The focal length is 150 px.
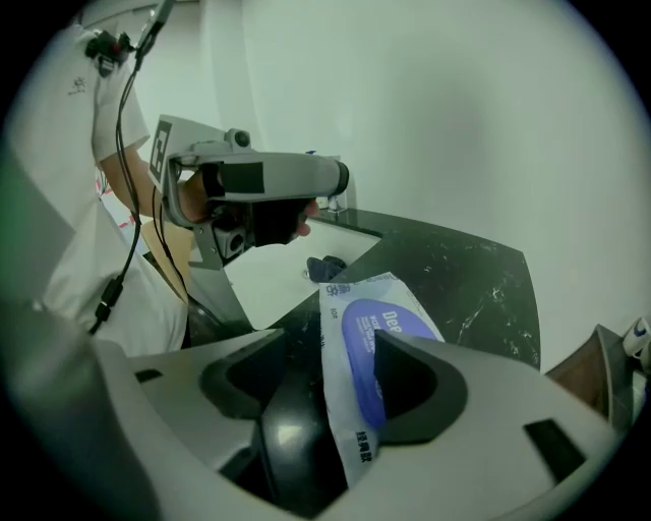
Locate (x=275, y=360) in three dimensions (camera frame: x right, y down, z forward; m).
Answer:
(-0.031, 0.062, 0.080)

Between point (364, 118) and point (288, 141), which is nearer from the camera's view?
point (364, 118)

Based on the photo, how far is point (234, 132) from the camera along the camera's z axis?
0.114 m

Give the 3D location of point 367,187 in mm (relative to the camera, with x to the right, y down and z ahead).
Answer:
(129, -215, 443)

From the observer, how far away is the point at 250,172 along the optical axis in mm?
83

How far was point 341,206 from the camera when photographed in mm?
499

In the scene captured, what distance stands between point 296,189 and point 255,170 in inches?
1.12

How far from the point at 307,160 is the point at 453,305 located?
0.213 meters

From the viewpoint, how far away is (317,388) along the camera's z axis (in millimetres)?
116

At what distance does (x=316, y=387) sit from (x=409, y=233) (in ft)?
1.059

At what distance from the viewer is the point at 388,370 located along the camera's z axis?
0.071m

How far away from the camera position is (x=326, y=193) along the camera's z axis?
0.092 m

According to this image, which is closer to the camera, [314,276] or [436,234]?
[436,234]

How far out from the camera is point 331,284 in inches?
7.78

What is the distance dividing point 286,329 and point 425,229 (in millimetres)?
347

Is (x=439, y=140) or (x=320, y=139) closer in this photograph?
(x=439, y=140)

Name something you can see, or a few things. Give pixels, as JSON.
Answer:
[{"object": "purple lid", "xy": [371, 331]}]

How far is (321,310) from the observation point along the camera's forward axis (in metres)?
0.164
